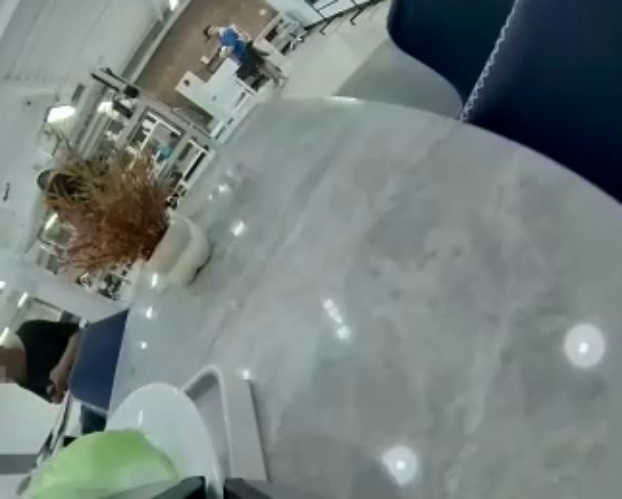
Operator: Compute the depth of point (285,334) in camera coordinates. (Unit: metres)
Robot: 0.244 metres.
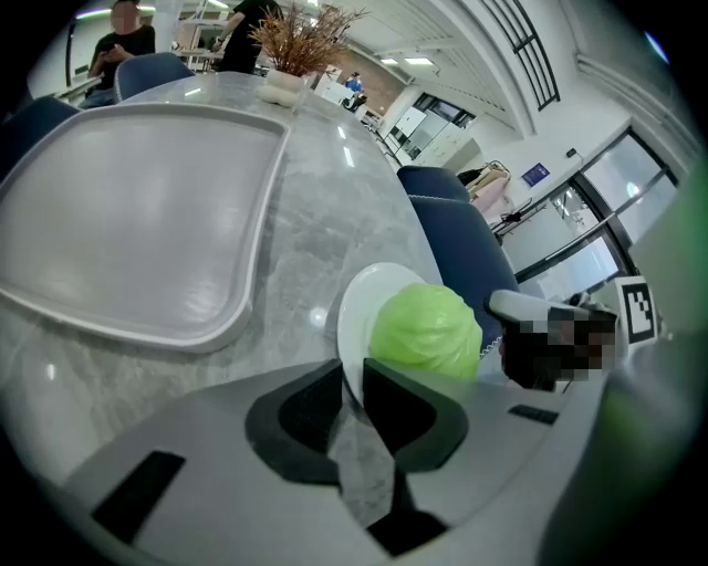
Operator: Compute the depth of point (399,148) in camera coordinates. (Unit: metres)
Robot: 4.251 metres.
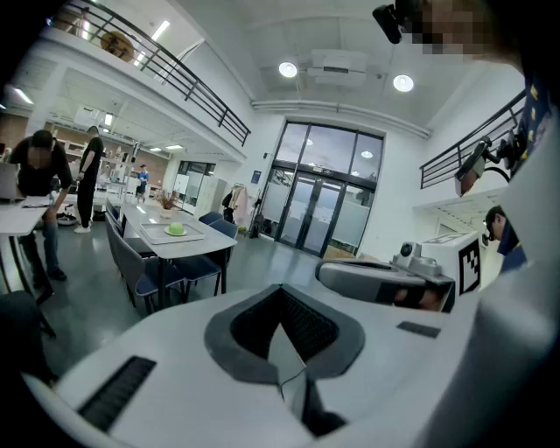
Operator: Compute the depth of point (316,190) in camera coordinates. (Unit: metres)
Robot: 4.049 metres.
